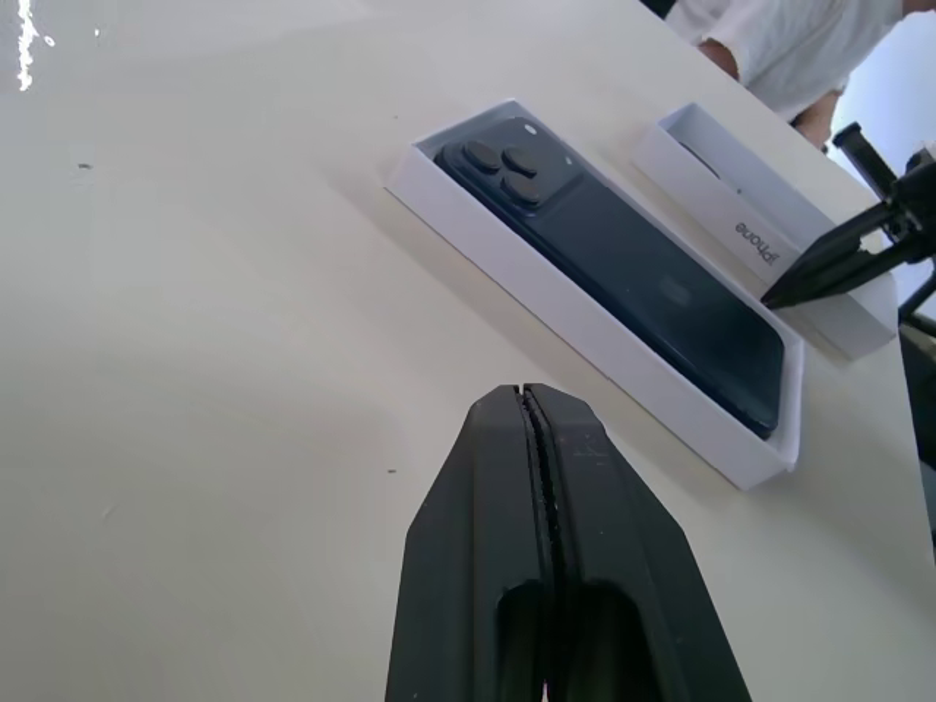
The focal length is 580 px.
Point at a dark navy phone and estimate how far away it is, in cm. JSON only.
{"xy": [508, 164], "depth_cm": 21.5}
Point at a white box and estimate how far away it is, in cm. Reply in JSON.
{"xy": [749, 459], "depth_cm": 19.8}
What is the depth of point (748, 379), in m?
0.21
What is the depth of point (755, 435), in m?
0.19
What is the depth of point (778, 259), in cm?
33.3
